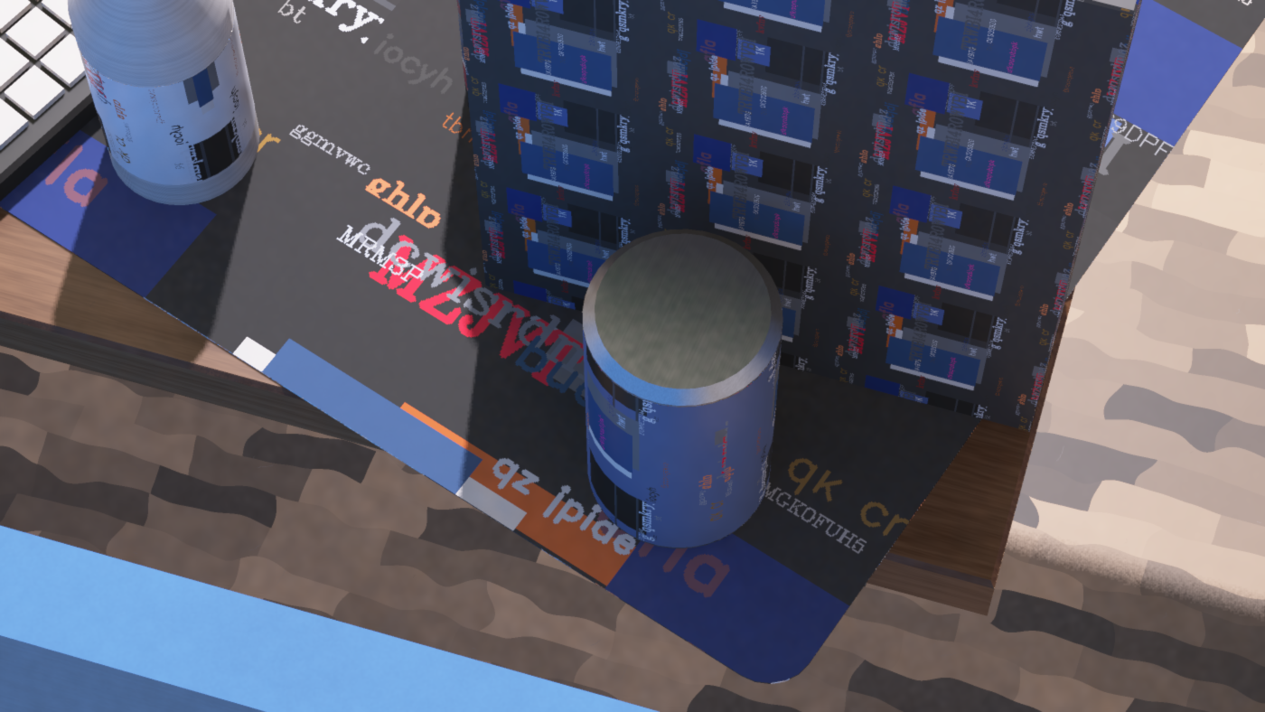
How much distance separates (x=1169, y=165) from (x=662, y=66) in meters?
1.067

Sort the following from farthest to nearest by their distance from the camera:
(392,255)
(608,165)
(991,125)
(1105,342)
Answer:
1. (1105,342)
2. (392,255)
3. (608,165)
4. (991,125)

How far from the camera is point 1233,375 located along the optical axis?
1.929 meters

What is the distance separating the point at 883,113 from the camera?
0.972 metres

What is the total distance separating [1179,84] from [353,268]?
32.7 cm

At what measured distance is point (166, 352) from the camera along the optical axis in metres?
1.146

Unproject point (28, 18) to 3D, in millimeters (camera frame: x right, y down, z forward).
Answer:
(-233, -130, 1193)

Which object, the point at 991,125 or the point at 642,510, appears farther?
the point at 642,510

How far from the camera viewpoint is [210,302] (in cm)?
115.5

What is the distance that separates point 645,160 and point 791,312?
95 millimetres

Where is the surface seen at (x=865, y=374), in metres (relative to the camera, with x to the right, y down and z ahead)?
(0.085, 0.007, 1.128)

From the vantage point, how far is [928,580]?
1.114 metres

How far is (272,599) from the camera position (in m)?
1.860

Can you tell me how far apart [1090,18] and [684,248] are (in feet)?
0.605

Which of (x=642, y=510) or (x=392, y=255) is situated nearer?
(x=642, y=510)

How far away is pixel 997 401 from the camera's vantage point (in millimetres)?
1116

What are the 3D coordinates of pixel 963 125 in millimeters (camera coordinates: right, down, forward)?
(103, -72, 964)

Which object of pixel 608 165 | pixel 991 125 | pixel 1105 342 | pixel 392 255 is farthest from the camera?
pixel 1105 342

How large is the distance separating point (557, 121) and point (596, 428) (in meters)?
0.106

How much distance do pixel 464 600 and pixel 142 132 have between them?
770 mm

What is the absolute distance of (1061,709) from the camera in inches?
71.92

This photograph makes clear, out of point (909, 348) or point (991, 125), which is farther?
point (909, 348)

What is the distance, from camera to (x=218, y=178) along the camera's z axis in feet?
3.826
